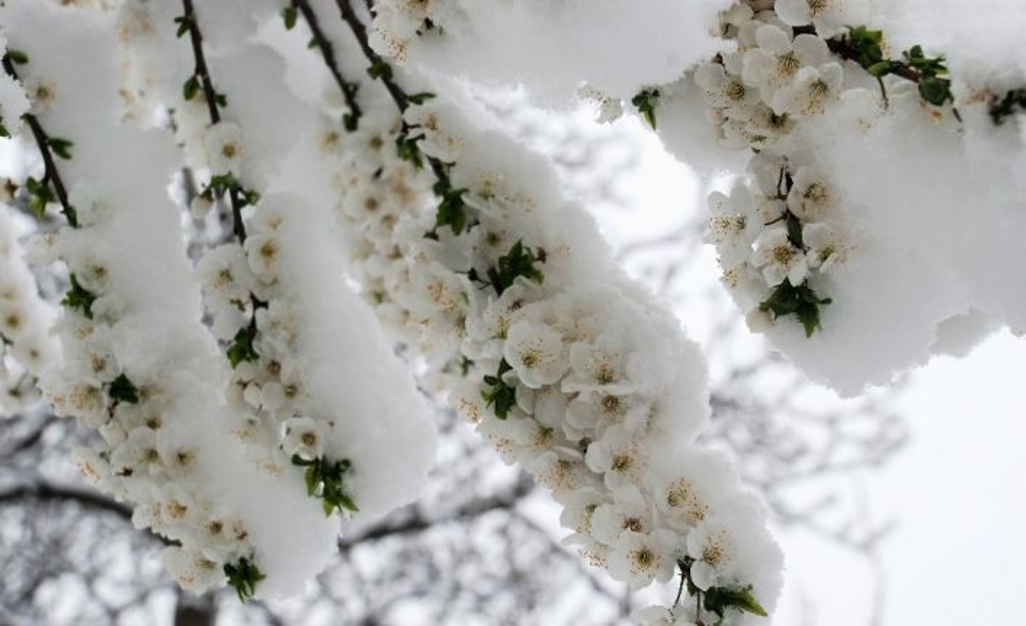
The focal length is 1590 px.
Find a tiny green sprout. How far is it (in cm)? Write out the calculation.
Location: (797, 304)
Endpoints: (769, 297), (818, 313)
Size in pixels = √((818 − 769)² + (313 − 297)²) = 52 px
Actual size ≈ 1.7 cm
Depth = focal length × actual size / size in pixels = 1590 × 1.7 / 52 = 52.0 cm
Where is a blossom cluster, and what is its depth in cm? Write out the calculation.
Location: (550, 352)
Endpoints: (366, 121), (754, 609)
Size in pixels = √((754 − 366)² + (609 − 121)²) = 623 px
Actual size ≈ 22.9 cm
Depth = focal length × actual size / size in pixels = 1590 × 22.9 / 623 = 58.4 cm
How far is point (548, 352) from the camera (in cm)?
56.4
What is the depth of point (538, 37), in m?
0.523
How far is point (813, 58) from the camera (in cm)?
49.9
